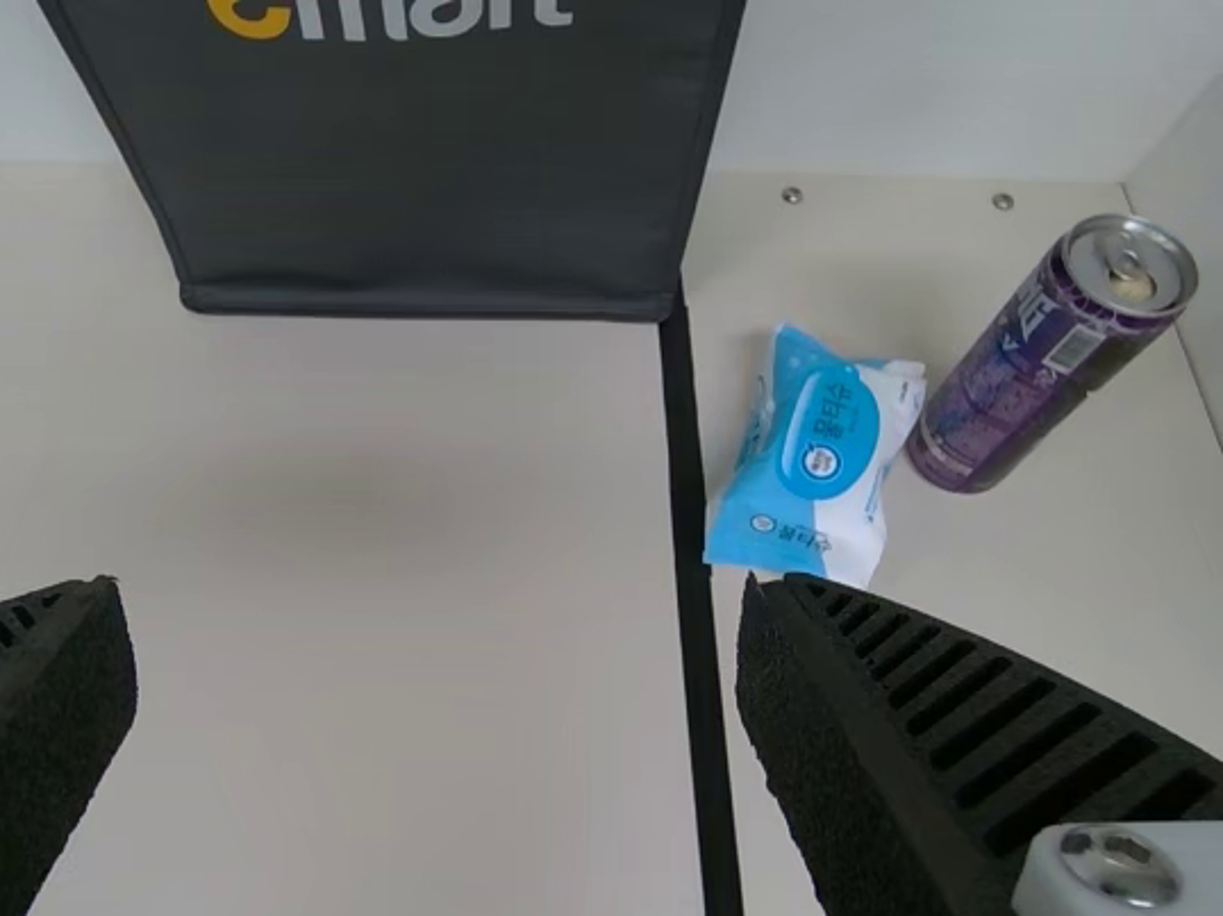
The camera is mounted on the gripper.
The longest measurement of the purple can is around 15.9 centimetres.
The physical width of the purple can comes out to 5.3 centimetres.
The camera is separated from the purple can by 39.1 centimetres.
